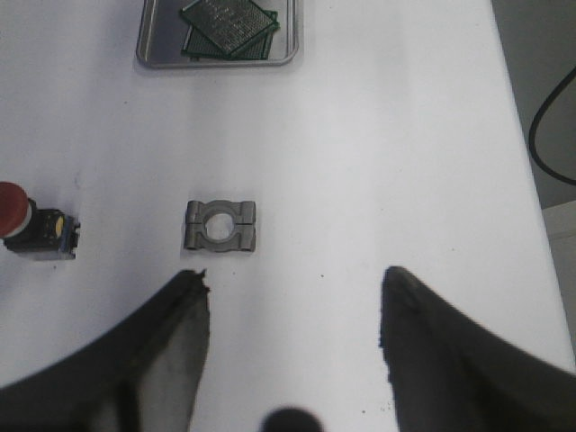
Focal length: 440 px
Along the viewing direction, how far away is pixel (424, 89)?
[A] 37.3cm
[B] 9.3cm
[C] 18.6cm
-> [A] 37.3cm
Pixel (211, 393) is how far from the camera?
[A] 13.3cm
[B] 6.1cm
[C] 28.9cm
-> [C] 28.9cm
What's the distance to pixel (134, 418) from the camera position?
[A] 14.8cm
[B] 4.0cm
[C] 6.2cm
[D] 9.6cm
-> [C] 6.2cm
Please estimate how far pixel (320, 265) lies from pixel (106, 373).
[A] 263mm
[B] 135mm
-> [A] 263mm
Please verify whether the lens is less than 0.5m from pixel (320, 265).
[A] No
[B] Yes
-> [B] Yes
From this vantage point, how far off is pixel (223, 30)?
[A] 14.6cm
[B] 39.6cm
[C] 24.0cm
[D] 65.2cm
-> [B] 39.6cm
